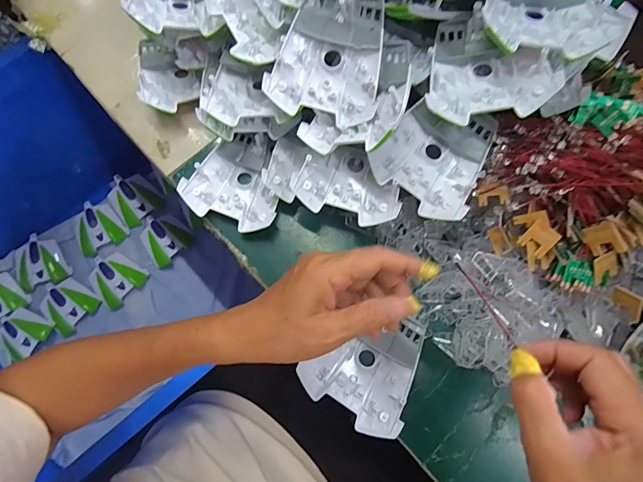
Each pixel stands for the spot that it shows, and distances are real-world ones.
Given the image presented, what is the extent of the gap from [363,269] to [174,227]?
1.974ft

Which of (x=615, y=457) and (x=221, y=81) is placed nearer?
(x=615, y=457)

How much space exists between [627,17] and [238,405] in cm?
54.4

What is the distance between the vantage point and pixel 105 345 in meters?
0.299

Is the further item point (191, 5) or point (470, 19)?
point (191, 5)

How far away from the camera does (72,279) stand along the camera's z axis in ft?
2.514

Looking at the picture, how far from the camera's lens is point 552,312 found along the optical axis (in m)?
0.375

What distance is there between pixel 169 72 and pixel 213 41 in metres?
0.068

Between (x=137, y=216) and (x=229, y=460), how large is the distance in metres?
0.546

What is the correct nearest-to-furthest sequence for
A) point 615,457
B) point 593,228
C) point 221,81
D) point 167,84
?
point 615,457 < point 593,228 < point 221,81 < point 167,84

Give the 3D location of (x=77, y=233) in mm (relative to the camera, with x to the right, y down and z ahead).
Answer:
(-487, -16, 766)

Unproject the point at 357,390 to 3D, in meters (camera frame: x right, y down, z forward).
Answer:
(0.033, 0.138, 0.364)

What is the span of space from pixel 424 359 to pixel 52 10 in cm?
58.8

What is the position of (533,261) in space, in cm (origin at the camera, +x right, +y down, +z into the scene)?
(18.2, 1.7, 33.9)

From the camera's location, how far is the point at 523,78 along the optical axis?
0.330m

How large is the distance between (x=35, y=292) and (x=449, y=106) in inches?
32.22

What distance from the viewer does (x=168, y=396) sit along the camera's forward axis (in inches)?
16.36

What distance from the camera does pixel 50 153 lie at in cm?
69.5

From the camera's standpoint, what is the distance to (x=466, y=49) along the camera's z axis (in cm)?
35.4

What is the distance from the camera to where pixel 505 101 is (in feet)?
1.072

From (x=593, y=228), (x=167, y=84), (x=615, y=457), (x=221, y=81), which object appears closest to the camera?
(x=615, y=457)

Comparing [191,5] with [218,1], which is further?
[191,5]

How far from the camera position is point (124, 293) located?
753 millimetres
